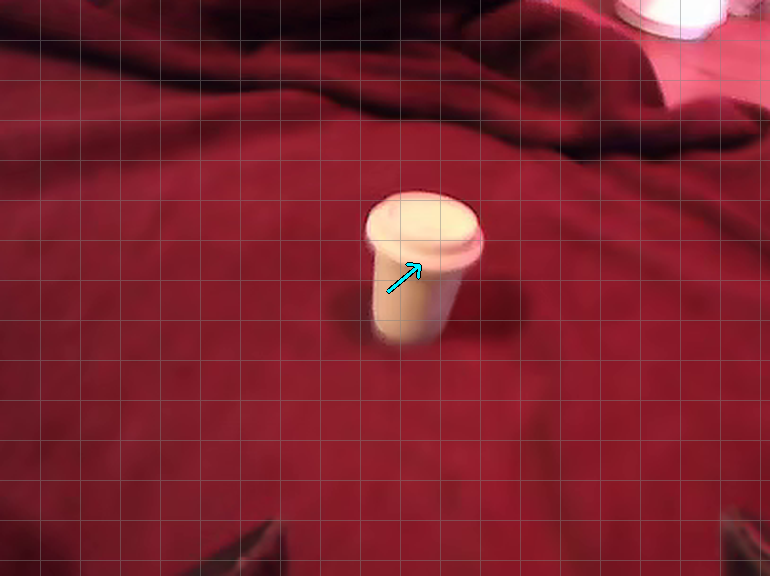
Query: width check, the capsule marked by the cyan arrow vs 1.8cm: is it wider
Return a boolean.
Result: true
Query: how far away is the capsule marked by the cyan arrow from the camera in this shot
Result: ~25.0cm
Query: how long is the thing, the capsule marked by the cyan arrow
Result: ~4.7cm
